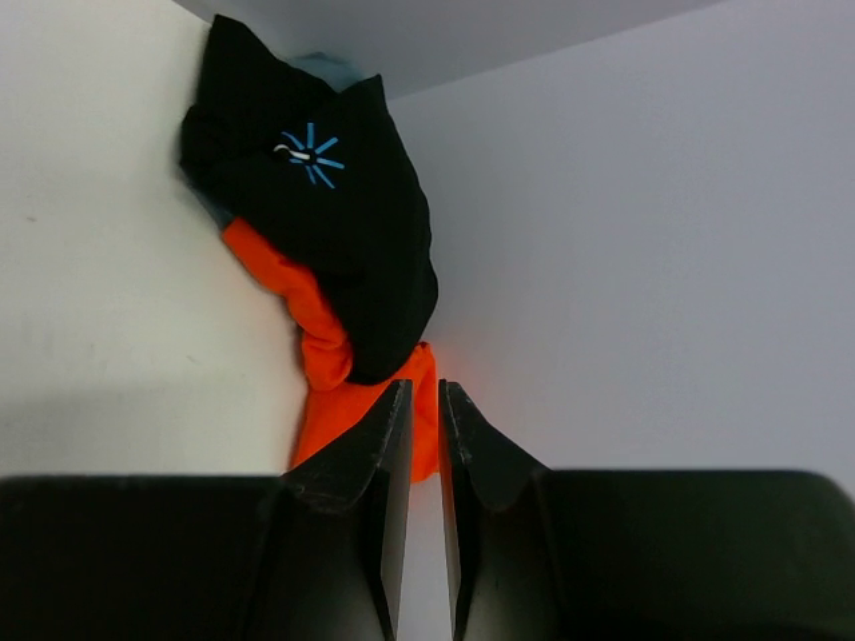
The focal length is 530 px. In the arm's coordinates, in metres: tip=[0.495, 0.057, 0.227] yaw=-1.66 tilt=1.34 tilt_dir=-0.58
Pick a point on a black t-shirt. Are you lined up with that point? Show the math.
Black t-shirt: at (307, 160)
Spot straight below the gripper: (13, 400)
Offset right in the image: about 0.130 m
Offset up in the image: about 0.165 m
Image right, in the arm's axes = (cos(yaw), sin(yaw)) = (cos(-1.66), sin(-1.66)) = (-0.089, -0.996)
Image up, in the arm's axes = (-sin(yaw), cos(yaw)) = (0.996, -0.089)
Move = offset right * image right + offset up * image up = 0.130 * (-0.089, -0.996) + 0.165 * (0.996, -0.089) = (0.153, -0.144) m
New position = tip + move = (0.495, 0.057) + (0.153, -0.144) = (0.648, -0.087) m
Length of the move = sqrt(0.153^2 + (-0.144)^2) = 0.210 m
Lined up (within 0.02 m)? 0.210 >= 0.02, so no
